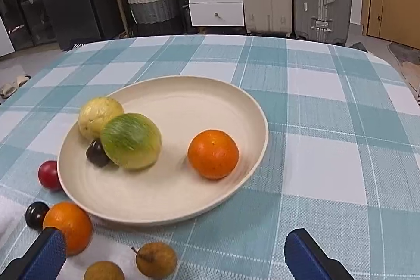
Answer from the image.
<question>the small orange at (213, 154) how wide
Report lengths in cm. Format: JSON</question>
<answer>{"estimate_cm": 3.9}</answer>
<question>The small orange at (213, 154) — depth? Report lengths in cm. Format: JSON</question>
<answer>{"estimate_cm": 20.1}</answer>
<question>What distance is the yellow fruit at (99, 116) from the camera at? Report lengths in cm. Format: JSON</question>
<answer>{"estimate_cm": 24.4}</answer>
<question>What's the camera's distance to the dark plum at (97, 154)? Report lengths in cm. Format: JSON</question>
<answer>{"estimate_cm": 24.2}</answer>
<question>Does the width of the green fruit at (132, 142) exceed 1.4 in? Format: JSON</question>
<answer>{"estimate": true}</answer>
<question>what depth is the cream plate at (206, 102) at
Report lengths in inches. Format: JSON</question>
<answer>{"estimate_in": 11.3}</answer>
